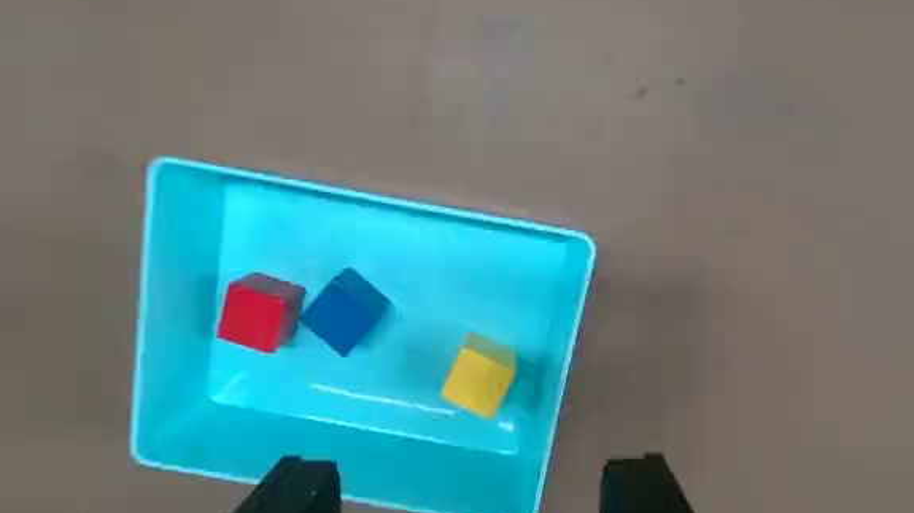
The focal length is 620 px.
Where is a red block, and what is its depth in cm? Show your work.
Position in the image: (259, 316)
Opposite edges: (249, 347), (271, 277)
Size in pixels = √((271 − 249)² + (347 − 277)²) = 73 px
Physical size ≈ 6.1 cm
Depth = focal length × physical size / size in pixels = 620 × 6.1 / 73 = 51.8 cm
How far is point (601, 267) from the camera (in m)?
0.537
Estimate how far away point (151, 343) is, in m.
0.470
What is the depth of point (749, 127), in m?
0.512
